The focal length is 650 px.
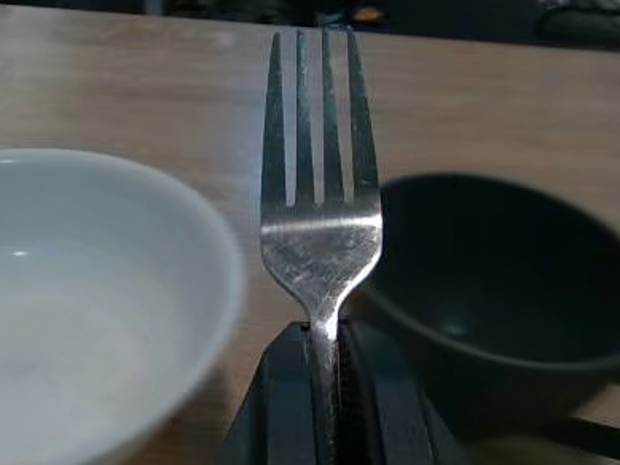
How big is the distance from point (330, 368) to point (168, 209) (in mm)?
131

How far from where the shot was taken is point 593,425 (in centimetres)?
20.4

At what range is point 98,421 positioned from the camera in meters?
0.191

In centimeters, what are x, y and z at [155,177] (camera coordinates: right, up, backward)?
(-5.2, 1.9, -21.8)

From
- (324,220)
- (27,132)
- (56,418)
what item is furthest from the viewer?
(27,132)

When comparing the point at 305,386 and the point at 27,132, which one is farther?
the point at 27,132

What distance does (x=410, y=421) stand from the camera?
78mm

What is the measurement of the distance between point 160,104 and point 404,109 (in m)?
0.158

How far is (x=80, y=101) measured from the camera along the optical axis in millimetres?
399

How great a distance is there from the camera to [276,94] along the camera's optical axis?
145mm

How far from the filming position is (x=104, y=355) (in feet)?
0.684

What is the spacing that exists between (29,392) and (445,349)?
12.9 centimetres

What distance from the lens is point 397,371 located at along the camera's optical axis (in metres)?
0.085

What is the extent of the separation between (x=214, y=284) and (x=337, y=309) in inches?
3.60

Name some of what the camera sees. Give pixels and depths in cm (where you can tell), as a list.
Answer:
- silver fork [322,246]: 11.9 cm
- dark cup [502,303]

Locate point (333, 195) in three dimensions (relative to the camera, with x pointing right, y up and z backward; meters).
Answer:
(0.004, 0.007, -0.128)

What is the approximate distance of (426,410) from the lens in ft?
0.266

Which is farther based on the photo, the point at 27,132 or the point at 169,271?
the point at 27,132
